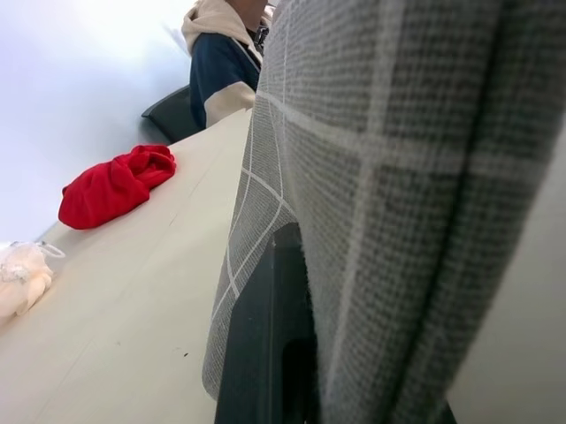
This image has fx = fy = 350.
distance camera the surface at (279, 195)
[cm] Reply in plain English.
Maybe 10.0 cm.
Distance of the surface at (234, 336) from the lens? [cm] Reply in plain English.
Maybe 6.3 cm.
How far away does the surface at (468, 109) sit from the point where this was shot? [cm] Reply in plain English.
Its depth is about 4.2 cm.
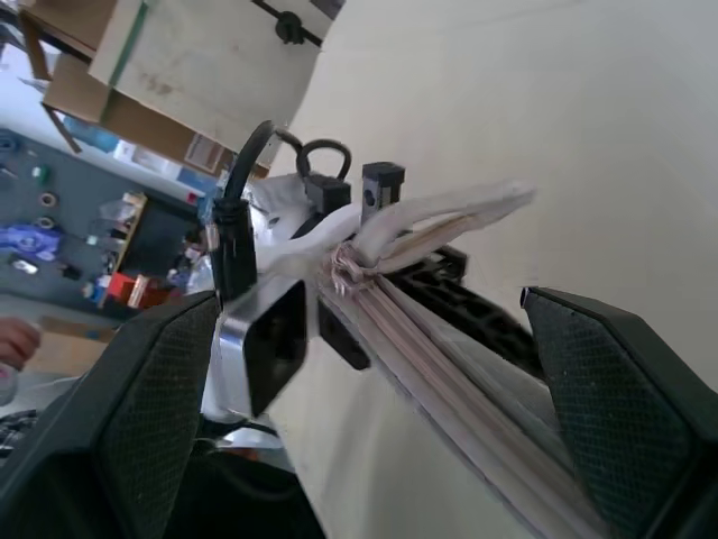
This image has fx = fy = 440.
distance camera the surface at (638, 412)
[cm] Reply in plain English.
Maybe 6.3 cm.
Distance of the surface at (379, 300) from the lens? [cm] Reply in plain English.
Maybe 13.0 cm.
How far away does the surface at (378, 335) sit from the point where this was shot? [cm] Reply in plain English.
Its depth is about 12.0 cm.
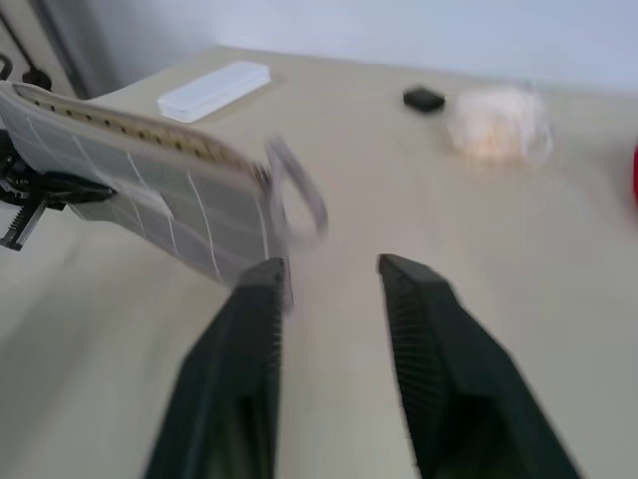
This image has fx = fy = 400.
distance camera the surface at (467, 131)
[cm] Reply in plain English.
Maybe 40.9 cm.
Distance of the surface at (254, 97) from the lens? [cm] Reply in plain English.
Maybe 67.4 cm.
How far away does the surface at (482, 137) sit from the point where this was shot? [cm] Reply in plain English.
Its depth is about 41.0 cm.
